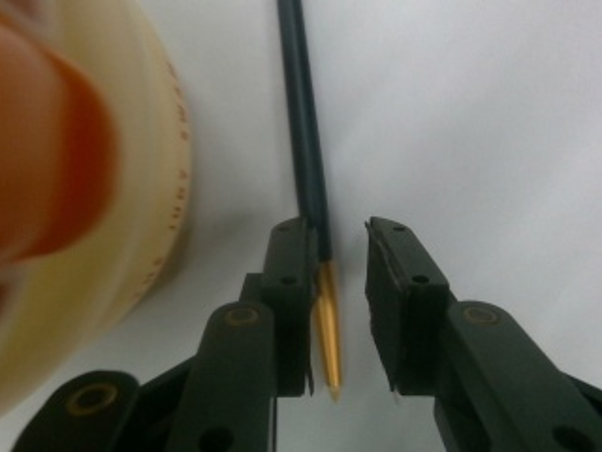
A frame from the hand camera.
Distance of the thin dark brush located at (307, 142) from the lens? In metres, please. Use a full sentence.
The camera sees the thin dark brush located at (307, 142) at a depth of 0.111 m.
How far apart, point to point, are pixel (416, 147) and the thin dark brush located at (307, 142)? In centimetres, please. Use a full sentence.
The Euclidean distance from pixel (416, 147) to the thin dark brush located at (307, 142) measures 3.2 cm.
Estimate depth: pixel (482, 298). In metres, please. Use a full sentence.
In camera coordinates, pixel (482, 298) has a depth of 0.123 m.
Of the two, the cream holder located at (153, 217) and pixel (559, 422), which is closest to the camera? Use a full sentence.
Of the cream holder located at (153, 217) and pixel (559, 422), nearest the camera position is pixel (559, 422).
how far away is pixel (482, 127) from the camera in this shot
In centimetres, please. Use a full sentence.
Relative to the camera, pixel (482, 127) sits at a depth of 11.8 cm.
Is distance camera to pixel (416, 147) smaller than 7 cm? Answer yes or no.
No
